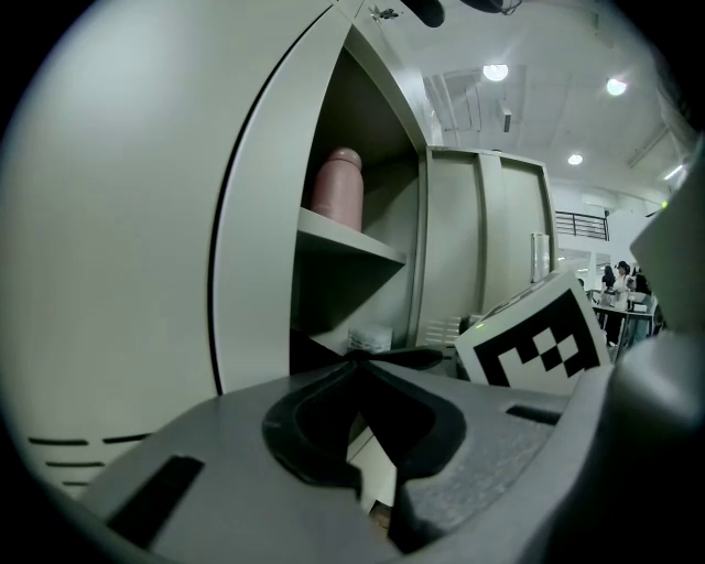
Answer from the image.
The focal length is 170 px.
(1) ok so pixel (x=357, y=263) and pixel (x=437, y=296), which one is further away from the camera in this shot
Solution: pixel (x=357, y=263)
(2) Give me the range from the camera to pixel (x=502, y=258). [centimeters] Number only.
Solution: 22.3
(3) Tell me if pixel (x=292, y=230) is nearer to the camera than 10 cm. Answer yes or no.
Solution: Yes
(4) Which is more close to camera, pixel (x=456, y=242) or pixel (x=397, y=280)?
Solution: pixel (x=456, y=242)
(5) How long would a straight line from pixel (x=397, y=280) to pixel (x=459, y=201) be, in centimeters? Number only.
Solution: 19.4
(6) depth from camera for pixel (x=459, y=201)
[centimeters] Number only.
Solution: 25.2
